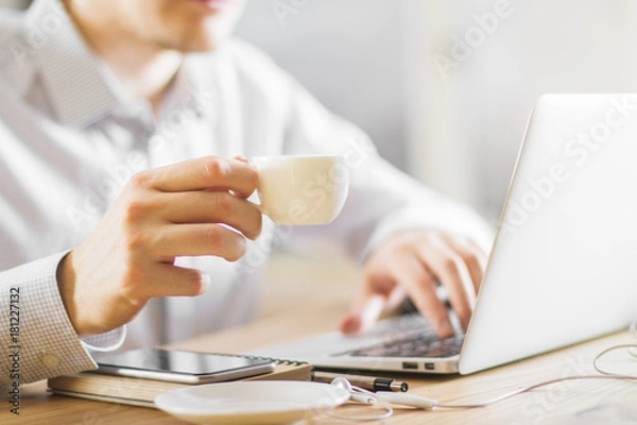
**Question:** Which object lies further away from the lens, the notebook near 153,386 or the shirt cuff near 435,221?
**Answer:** It would be the shirt cuff.

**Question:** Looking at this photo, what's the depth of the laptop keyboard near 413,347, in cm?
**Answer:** 92.8 centimeters.

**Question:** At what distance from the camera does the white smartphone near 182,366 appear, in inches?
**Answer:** 32.9 inches from the camera.

